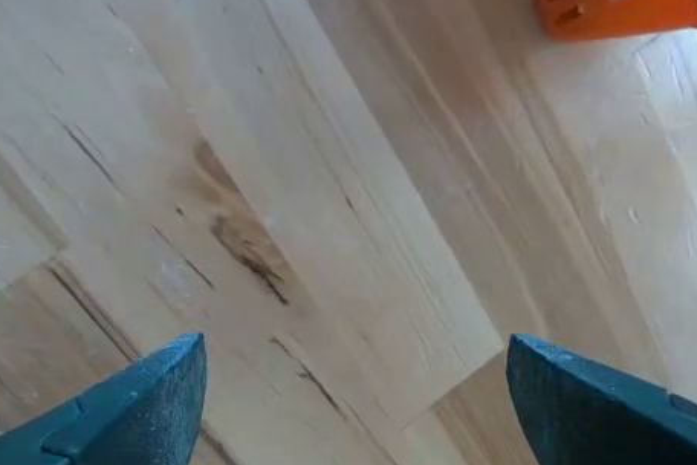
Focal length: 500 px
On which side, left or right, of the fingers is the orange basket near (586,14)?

right

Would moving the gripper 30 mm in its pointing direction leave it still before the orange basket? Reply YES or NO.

YES

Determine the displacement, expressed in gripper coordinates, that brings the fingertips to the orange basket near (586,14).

right by 63 mm / up by 73 mm / forward by 55 mm

